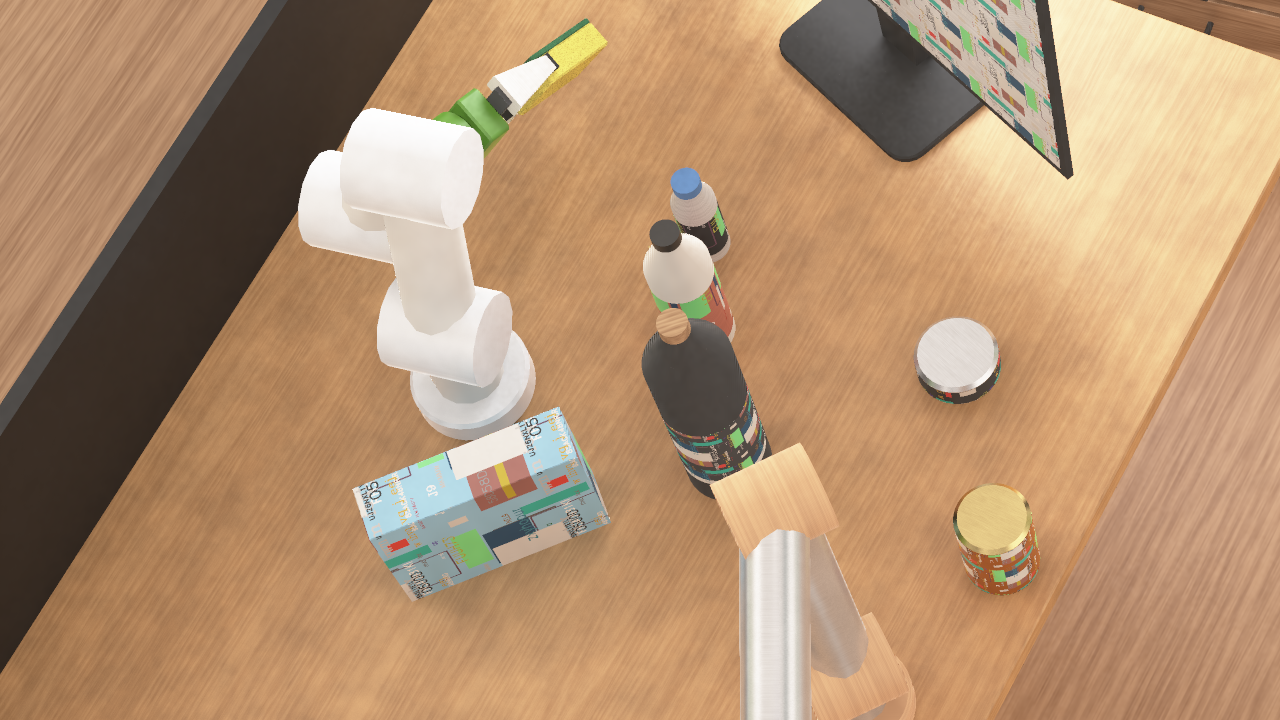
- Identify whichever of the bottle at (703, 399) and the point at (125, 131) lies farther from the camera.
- the point at (125, 131)
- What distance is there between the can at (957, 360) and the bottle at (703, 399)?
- about 0.32m
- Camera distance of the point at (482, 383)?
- about 3.08m
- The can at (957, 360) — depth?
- about 3.08m
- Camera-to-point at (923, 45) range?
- about 3.17m
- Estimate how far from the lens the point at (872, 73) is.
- about 3.28m
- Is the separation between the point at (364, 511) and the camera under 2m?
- nope
